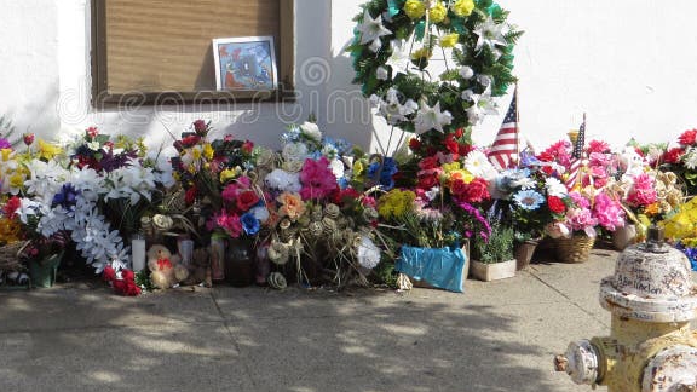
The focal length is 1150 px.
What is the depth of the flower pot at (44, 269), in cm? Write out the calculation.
Edges: (45, 257), (44, 288)
Actual span ≈ 17.9 cm
Span in pixels = √((45 - 44)² + (288 - 257)²) = 31 px
Distance from the camera = focal length × actual span / span in pixels = 1150 × 17.9 / 31 = 664.0 cm
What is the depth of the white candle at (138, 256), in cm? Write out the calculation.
Edges: (138, 236), (138, 273)
Actual span ≈ 21.3 cm
Span in pixels = 273 - 236 = 37 px
Distance from the camera = focal length × actual span / span in pixels = 1150 × 21.3 / 37 = 662.0 cm
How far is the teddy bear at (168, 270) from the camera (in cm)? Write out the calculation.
Edges: (162, 244), (162, 290)
Actual span ≈ 26.3 cm
Span in pixels = 290 - 244 = 46 px
Distance from the camera = focal length × actual span / span in pixels = 1150 × 26.3 / 46 = 657.5 cm
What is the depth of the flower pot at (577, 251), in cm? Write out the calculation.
Edges: (554, 249), (592, 249)
Actual span ≈ 23.6 cm
Span in pixels = 592 - 554 = 38 px
Distance from the camera = focal length × actual span / span in pixels = 1150 × 23.6 / 38 = 714.2 cm
